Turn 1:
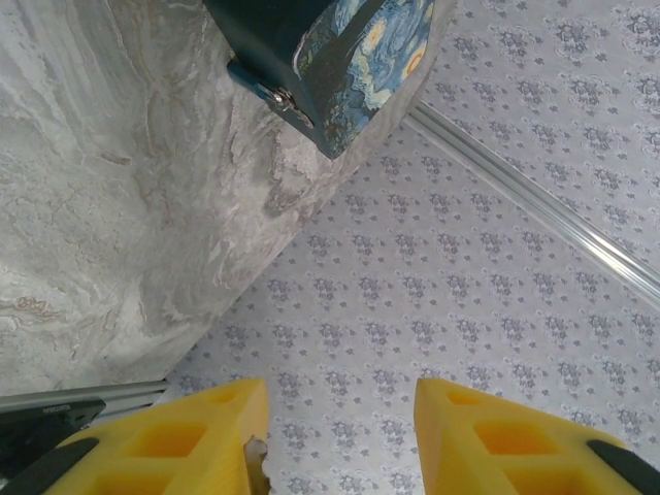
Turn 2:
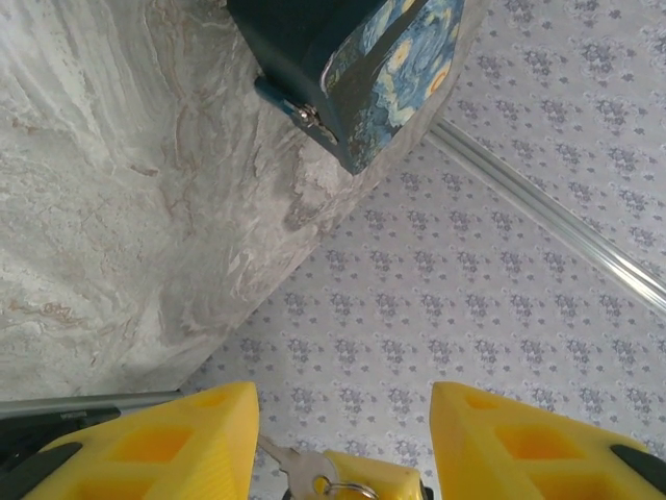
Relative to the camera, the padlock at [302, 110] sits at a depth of twenty-eight centimetres.
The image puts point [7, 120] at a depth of seventeen centimetres.
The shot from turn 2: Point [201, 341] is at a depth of fifty-nine centimetres.
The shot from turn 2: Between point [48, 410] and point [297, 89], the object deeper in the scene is point [48, 410].
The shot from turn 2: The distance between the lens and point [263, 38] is twenty-two centimetres.
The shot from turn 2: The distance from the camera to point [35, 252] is twenty-four centimetres.
